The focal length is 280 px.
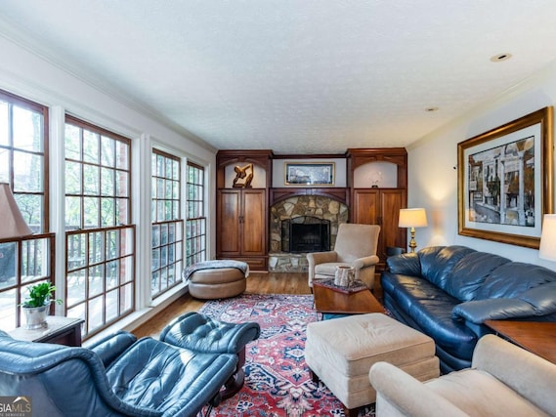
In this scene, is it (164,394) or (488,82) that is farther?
(488,82)

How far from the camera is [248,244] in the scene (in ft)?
18.7

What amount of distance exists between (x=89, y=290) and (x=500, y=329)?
3.17m

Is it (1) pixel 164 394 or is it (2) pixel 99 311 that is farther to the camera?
(2) pixel 99 311

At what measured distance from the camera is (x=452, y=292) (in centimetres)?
273

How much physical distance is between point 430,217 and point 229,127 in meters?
3.35

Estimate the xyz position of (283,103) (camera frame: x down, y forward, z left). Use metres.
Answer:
(-1.13, 3.00, -0.06)

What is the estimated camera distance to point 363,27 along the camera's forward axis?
1.71m

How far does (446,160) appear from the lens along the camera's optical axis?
388 centimetres

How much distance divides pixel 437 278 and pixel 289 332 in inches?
68.7

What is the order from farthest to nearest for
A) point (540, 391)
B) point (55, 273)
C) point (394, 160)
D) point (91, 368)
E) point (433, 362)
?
point (394, 160) → point (55, 273) → point (433, 362) → point (540, 391) → point (91, 368)

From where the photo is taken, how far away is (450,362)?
202cm

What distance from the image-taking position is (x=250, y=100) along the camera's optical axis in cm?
293

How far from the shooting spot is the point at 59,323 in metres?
1.73

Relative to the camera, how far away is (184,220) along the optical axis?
14.4 ft

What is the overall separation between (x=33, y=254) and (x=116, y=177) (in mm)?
1165

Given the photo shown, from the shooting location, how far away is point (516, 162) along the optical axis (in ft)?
8.40

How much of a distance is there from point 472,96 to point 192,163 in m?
3.98

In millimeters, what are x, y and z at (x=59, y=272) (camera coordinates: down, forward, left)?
(493, 2168, 1675)

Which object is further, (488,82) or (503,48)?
(488,82)

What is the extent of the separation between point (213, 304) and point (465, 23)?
3759 millimetres

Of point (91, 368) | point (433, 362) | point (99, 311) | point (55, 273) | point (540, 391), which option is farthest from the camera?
point (99, 311)

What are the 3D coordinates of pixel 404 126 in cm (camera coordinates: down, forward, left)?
(-115, 390, -177)
